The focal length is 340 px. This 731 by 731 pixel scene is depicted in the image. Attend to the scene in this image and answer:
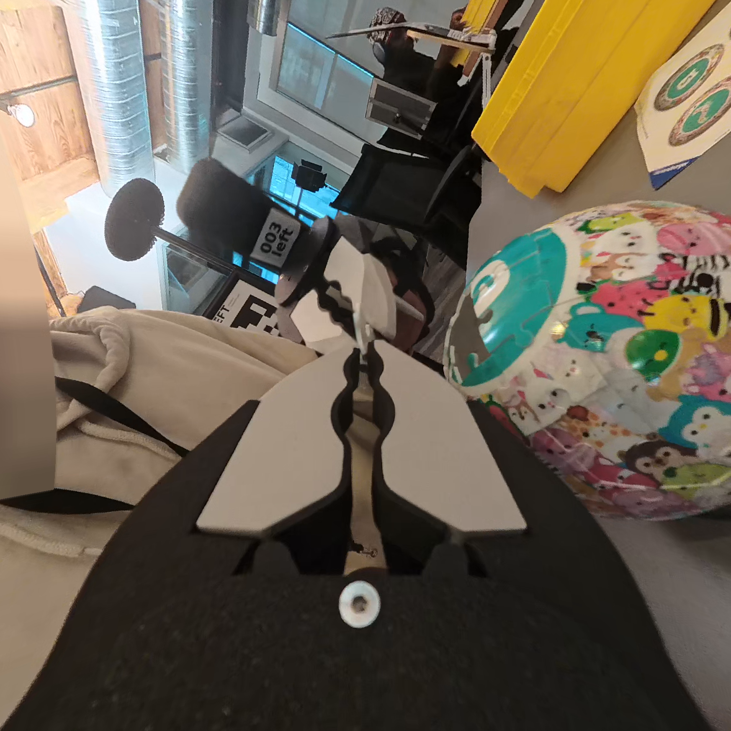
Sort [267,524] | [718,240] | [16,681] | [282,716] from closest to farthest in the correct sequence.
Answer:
[282,716], [267,524], [718,240], [16,681]

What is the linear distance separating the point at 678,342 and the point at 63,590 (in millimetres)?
362

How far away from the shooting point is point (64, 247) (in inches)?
119.69

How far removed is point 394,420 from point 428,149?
6.706 ft

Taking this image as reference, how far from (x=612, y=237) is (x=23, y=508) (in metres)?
0.374

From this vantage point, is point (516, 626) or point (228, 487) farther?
point (228, 487)

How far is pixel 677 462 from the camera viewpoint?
0.314 ft

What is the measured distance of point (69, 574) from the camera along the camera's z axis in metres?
0.235

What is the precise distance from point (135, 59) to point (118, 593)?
3.561 metres

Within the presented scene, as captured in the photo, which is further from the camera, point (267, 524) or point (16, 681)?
point (16, 681)

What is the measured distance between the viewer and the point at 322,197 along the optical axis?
16.514 feet

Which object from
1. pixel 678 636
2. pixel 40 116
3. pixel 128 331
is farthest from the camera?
pixel 40 116

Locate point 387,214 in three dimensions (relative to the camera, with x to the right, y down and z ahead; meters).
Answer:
(0.079, -0.560, 1.266)

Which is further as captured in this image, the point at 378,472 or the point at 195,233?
the point at 195,233

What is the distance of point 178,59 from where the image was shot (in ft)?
9.022

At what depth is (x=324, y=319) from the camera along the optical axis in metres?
0.195

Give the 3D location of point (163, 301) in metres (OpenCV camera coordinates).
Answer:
(-2.013, -0.628, 3.353)

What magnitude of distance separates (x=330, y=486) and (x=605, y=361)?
8.5cm

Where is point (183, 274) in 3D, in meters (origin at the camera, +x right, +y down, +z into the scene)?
(-2.116, -1.051, 3.928)

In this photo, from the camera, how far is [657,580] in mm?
152

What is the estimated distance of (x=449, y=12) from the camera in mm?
3768

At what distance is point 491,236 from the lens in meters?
0.558

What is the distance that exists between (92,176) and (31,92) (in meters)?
0.622
